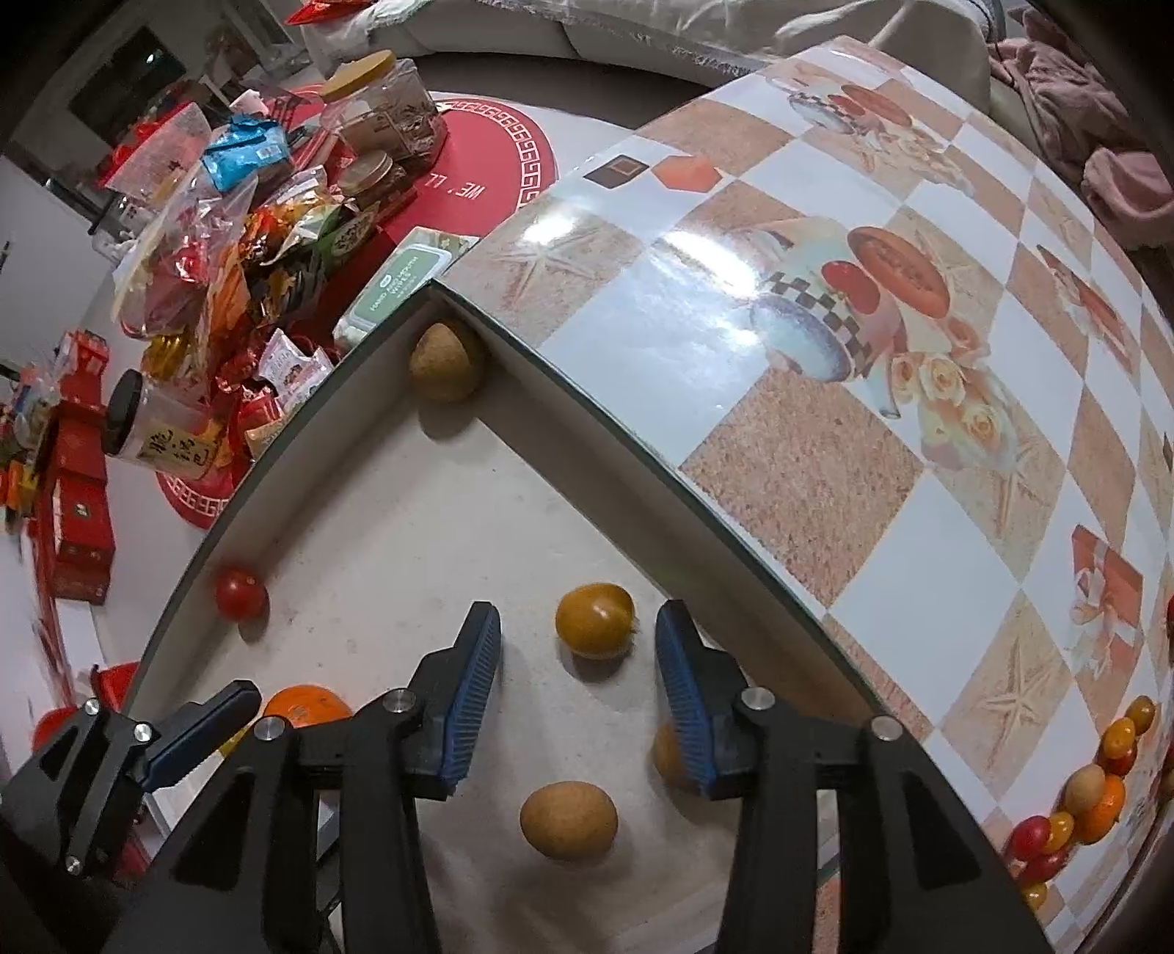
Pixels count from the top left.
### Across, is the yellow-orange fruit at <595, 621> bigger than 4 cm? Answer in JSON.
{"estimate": false}

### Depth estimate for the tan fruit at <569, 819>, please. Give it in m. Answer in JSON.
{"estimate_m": 0.097}

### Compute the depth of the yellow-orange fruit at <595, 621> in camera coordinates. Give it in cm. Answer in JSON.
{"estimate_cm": 11.2}

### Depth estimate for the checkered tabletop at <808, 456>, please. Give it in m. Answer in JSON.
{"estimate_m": 0.131}

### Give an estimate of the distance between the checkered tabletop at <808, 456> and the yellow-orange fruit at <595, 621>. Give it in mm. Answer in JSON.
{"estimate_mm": 85}

